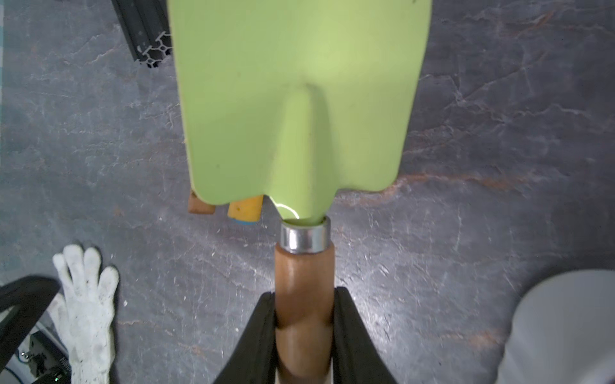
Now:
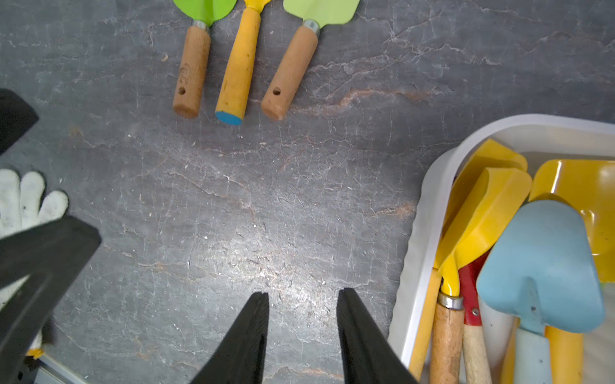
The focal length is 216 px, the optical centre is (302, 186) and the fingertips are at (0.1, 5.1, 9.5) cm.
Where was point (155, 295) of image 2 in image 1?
[195, 377]
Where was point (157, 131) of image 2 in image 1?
[184, 216]
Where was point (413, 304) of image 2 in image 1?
out of view
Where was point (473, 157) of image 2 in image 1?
out of view
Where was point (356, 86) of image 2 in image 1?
[405, 170]
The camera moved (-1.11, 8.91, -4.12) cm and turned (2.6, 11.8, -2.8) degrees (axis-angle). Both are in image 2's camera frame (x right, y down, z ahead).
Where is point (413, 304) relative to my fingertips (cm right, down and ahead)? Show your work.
Same point in image 1: out of view, so can't triangulate
Depth by eye ≈ 14.4 cm
Right of the camera ≈ 7.4 cm
Down from the camera ≈ 7.4 cm
Offset = (right, down, depth) − fingertips = (7.4, 7.4, 14.4) − (0.1, 5.1, 9.5) = (7.3, 2.3, 4.9) cm
Between the fingers? no
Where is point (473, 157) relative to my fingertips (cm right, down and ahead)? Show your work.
Same point in image 1: out of view, so can't triangulate
Depth by eye ≈ 14.4 cm
Right of the camera = (x − centre x) × depth / focal length = (473 − 302) × 14.4 / 216 = 11.4 cm
Down from the camera = (y − centre y) × depth / focal length = (157 − 186) × 14.4 / 216 = -1.9 cm
Offset = (right, down, depth) − fingertips = (11.4, -1.9, 14.4) − (0.1, 5.1, 9.5) = (11.3, -7.0, 4.9) cm
Between the fingers? no
